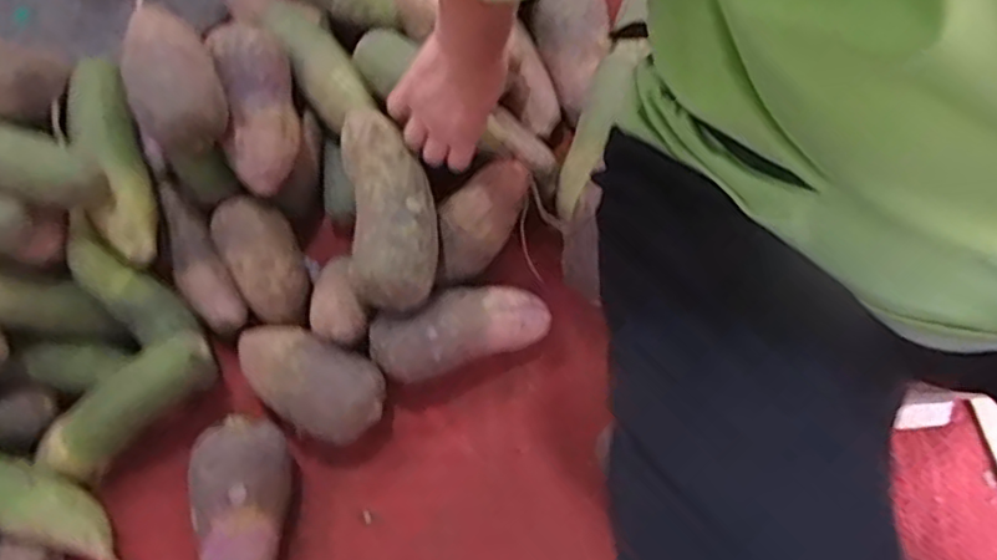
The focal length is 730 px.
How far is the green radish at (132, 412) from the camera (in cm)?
65.2
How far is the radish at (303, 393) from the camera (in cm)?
65.2
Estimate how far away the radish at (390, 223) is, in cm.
65.6
